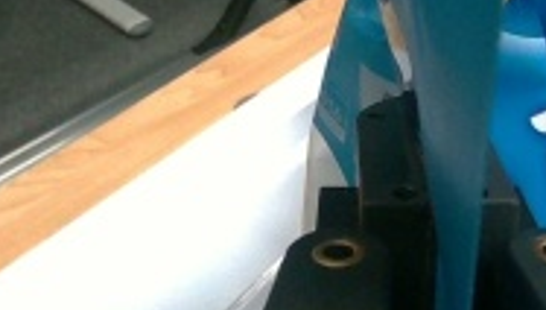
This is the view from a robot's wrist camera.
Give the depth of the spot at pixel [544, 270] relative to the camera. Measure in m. 0.068 metres
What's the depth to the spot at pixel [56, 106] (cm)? 147.9 centimetres
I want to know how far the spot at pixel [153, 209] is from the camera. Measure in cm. 43.5 centimetres
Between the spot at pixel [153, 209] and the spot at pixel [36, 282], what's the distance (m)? 0.082 metres
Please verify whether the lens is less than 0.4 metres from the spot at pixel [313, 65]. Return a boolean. False
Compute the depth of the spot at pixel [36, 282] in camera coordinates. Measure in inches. 15.6 inches
